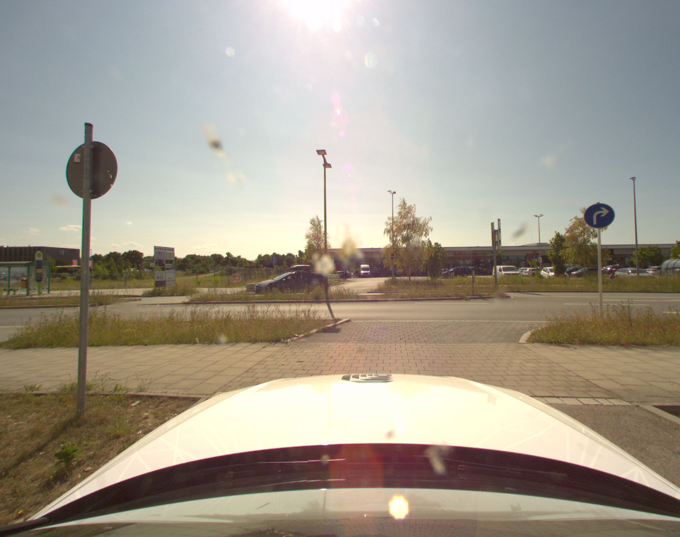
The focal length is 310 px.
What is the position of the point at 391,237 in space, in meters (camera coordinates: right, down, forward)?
(5.04, -2.91, 28.74)

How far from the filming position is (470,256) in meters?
71.8

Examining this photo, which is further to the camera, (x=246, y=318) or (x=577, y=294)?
(x=577, y=294)

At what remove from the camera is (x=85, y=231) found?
3291 millimetres

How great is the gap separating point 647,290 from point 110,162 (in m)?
24.9

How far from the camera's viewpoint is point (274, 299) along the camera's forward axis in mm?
14947

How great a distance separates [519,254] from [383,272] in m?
33.0

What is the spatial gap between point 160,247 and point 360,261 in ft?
176

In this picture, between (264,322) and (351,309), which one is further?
(351,309)

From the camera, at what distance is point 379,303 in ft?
42.8

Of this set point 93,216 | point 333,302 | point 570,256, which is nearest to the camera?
point 93,216

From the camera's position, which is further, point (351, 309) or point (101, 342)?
point (351, 309)

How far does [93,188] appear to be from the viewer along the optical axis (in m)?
3.32

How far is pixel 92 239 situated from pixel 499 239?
21113 millimetres

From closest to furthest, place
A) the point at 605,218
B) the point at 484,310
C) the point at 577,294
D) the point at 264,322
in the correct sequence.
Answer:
the point at 605,218
the point at 264,322
the point at 484,310
the point at 577,294

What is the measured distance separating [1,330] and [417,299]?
13962 mm

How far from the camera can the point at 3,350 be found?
7149 millimetres

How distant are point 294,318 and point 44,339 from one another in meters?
5.57

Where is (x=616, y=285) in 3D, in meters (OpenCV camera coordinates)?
(17.57, 1.04, 18.14)

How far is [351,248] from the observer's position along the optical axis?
69664 millimetres

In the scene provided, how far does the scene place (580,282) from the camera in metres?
22.9

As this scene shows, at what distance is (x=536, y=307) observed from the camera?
10937 millimetres

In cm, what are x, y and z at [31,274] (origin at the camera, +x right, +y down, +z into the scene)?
(-2392, 46, 2598)
